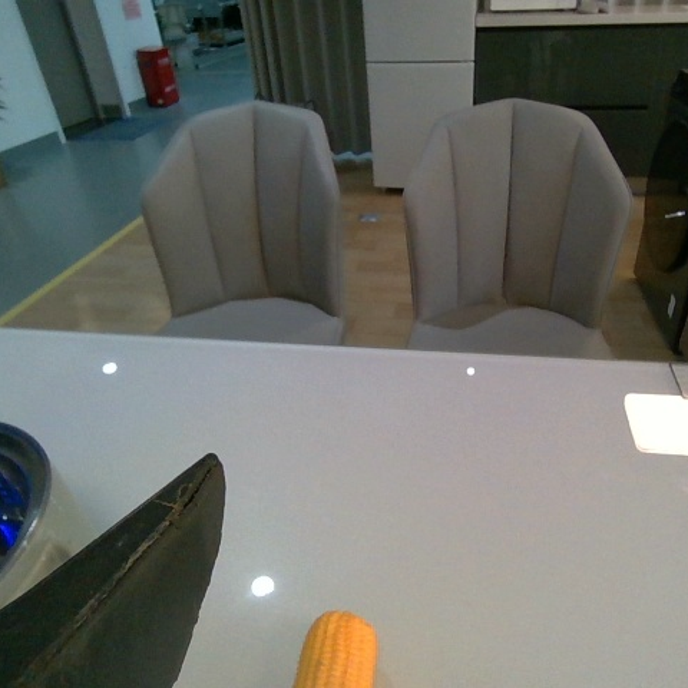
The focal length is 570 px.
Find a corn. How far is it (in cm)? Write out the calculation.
Pixel: (337, 654)
Opposite edges: (303, 649), (377, 649)
Size in the image = 377 - 303 = 74 px
Real size: about 4.9 cm
Depth = focal length * real size / size in the image = 570 * 4.9 / 74 = 37.7 cm
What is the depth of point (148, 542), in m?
0.08
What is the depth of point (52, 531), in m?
0.36
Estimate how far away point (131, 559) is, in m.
0.07
